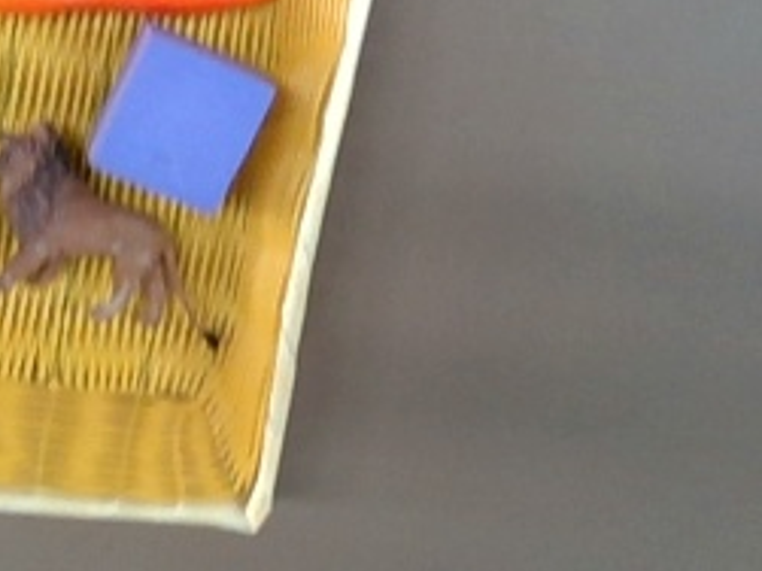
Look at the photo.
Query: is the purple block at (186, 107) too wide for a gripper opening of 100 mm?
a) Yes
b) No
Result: b
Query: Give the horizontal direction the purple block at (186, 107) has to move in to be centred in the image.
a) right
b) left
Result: a
